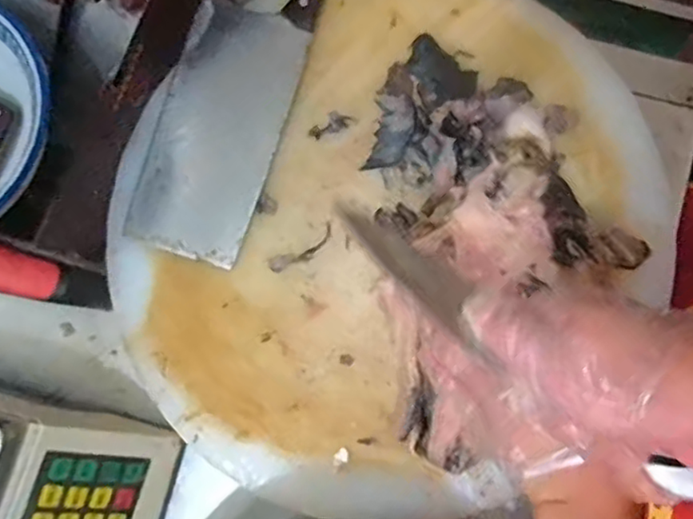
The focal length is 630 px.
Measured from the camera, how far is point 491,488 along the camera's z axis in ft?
1.577

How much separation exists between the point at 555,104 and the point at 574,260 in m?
0.173

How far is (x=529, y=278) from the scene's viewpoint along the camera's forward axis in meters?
0.390

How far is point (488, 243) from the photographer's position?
16.07 inches

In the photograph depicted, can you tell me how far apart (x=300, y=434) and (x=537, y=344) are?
0.267m

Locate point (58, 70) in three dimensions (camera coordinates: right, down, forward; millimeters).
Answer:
(-216, -146, 503)

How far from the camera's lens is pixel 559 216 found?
0.408 m

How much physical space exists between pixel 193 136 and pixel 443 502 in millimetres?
349

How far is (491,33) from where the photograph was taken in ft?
1.692

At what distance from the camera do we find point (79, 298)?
53.4cm

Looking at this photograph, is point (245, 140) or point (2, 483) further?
point (245, 140)

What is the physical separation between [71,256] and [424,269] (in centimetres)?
31.7

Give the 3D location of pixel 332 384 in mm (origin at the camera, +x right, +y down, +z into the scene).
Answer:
(-7, 96, 507)

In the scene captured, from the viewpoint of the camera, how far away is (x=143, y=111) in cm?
53.8

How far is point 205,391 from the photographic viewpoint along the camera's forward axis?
1.685ft

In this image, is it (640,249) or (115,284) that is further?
(115,284)

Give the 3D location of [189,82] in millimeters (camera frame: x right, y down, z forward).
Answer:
(-126, -147, 529)

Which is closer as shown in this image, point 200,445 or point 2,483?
point 2,483

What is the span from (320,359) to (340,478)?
89 millimetres

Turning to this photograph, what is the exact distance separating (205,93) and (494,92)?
0.788 feet

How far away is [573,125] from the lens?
0.505m
